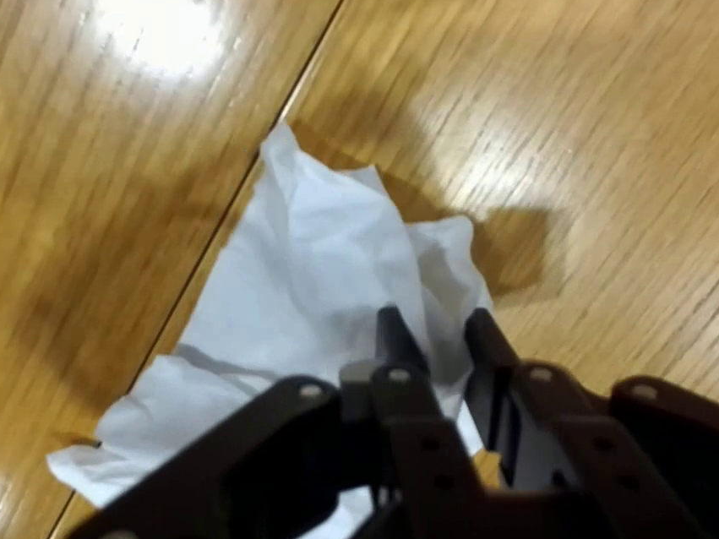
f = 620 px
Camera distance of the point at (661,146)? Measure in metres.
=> Approximately 0.197 m.
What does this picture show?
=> It shows a dark robotic gripper at a crumpled white tissue-like sheet on a glossy wooden surface.
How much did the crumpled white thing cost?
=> Can't tell from the photo.
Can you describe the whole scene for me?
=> A crumpled piece of thin white material, like a tissue or napkin, lies on a shiny light-brown wooden surface with a dark seam running across it. Dark gripper fingers reach in from the bottom of the view, close to the white material. Bright reflections and soft shadows show on the wood.
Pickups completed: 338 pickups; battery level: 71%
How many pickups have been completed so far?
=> So far, 338 pickups have been completed.
